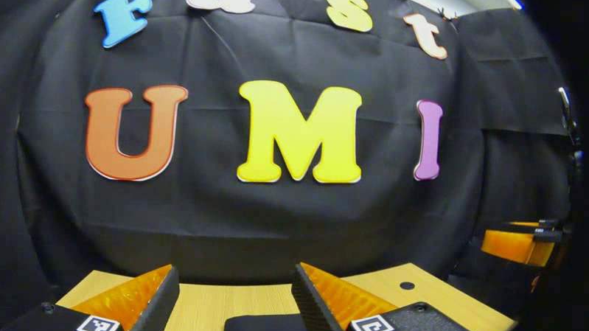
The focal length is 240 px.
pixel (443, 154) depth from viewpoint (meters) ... 0.735
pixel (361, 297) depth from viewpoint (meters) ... 0.087
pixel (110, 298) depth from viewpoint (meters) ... 0.062
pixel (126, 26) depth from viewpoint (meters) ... 0.460
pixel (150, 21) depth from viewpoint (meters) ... 0.480
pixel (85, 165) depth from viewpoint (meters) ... 0.440
